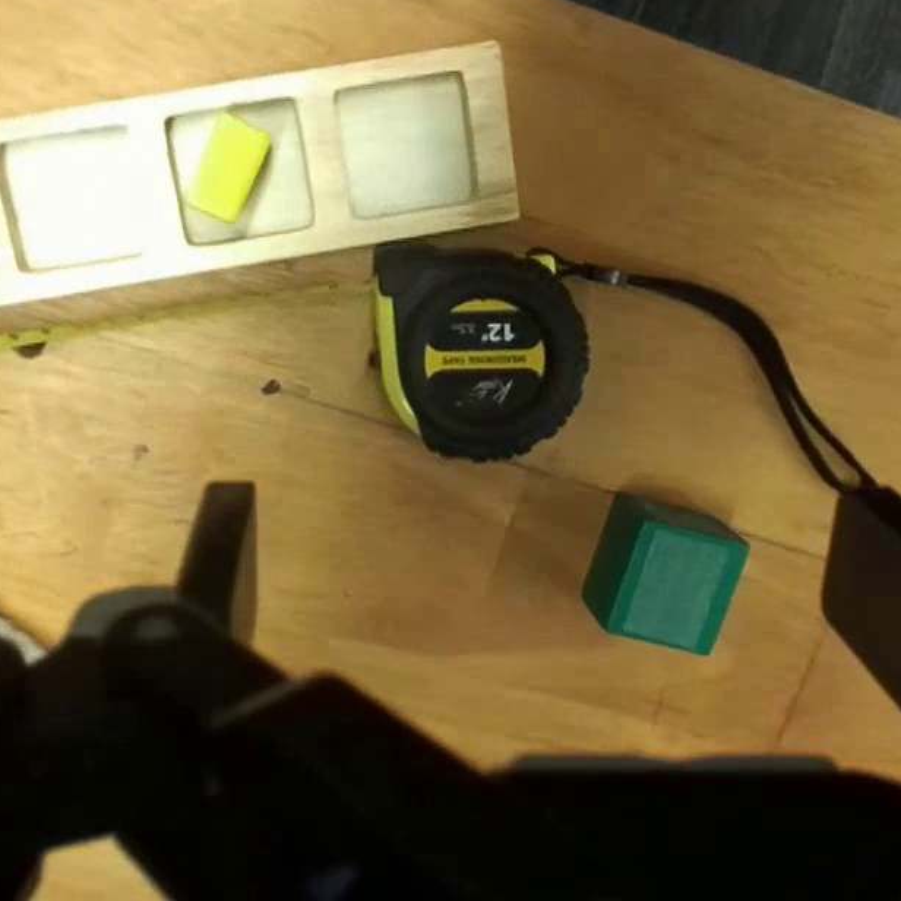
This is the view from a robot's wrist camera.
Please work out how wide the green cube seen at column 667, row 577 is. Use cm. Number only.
4.3
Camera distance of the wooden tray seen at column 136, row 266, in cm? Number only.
31.8
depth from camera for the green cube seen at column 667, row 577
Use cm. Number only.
33.0
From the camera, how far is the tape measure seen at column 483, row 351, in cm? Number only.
30.4
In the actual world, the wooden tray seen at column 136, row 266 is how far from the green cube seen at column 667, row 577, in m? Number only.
0.187
